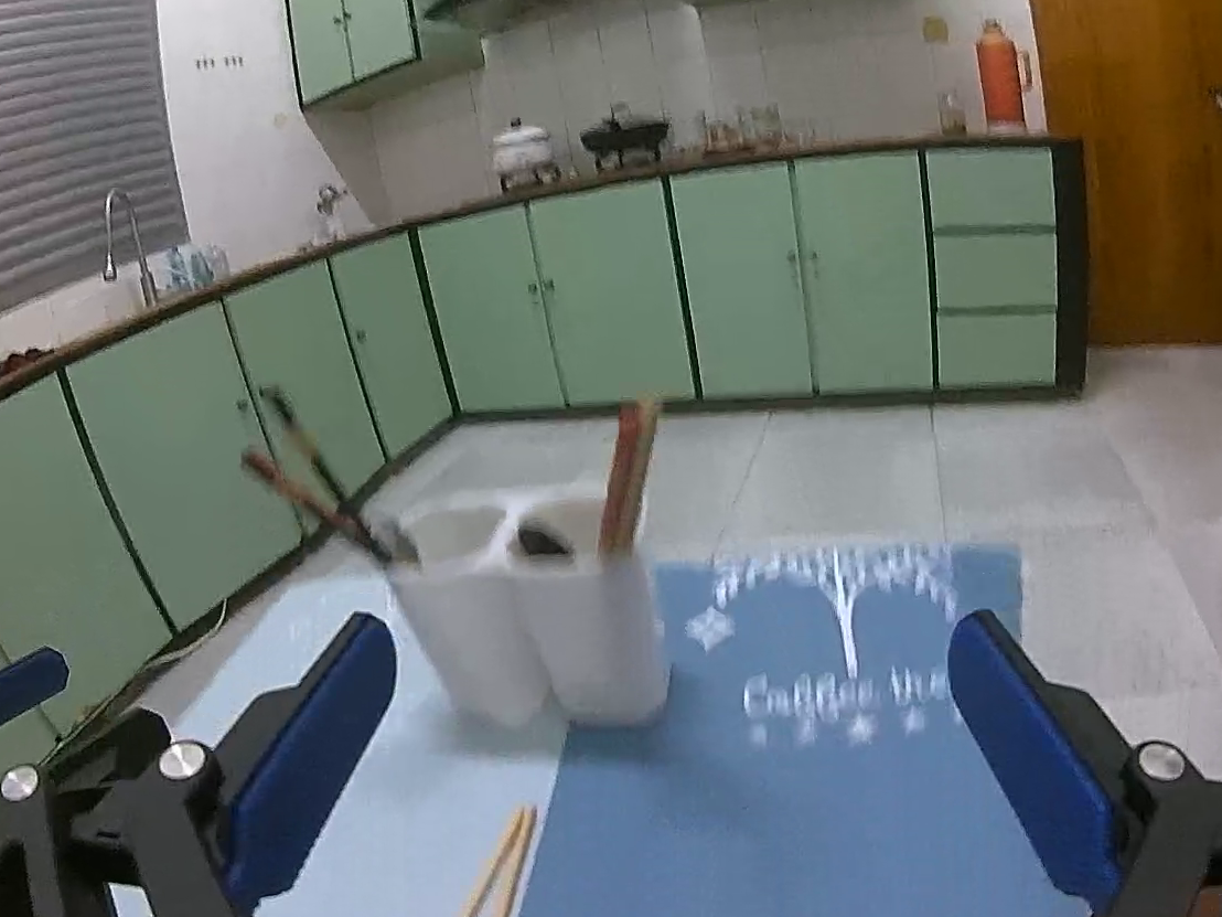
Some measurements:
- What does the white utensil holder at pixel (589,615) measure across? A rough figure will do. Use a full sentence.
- Side to side, the width of the white utensil holder at pixel (589,615) is about 7 centimeters.
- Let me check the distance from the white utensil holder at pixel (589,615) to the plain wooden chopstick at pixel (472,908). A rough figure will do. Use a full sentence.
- Taking depth into account, the white utensil holder at pixel (589,615) and the plain wooden chopstick at pixel (472,908) are 16 centimeters apart.
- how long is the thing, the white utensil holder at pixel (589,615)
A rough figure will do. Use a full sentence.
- End to end, the white utensil holder at pixel (589,615) spans about 14 centimeters.
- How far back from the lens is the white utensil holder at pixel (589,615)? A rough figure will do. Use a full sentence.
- The range from the camera to the white utensil holder at pixel (589,615) is 33 centimeters.
